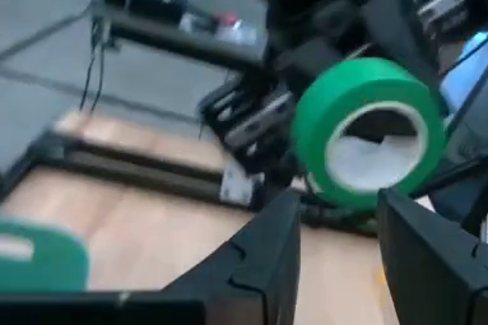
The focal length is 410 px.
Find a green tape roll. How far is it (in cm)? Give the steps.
Pixel: (367, 86)
Edge pixels: (302, 162), (434, 99)
Size in pixels = sqrt((434 - 302)^2 + (162 - 99)^2) = 146 px
Physical size: about 6.0 cm
Distance from the camera = focal length * physical size / size in pixels = 410 * 6.0 / 146 = 16.8 cm
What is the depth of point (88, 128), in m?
0.74
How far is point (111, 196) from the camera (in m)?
0.62
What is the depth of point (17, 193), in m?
0.57
